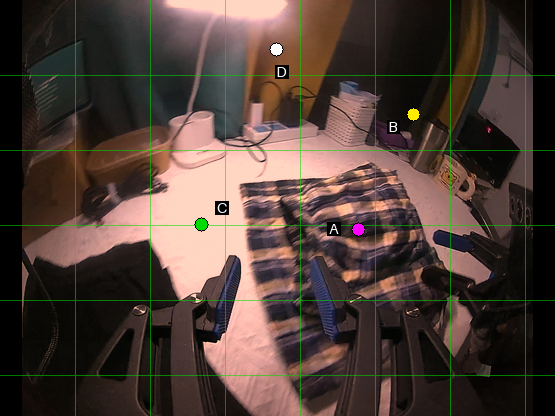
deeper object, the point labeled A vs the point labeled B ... The point labeled B
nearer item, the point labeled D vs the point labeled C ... The point labeled C
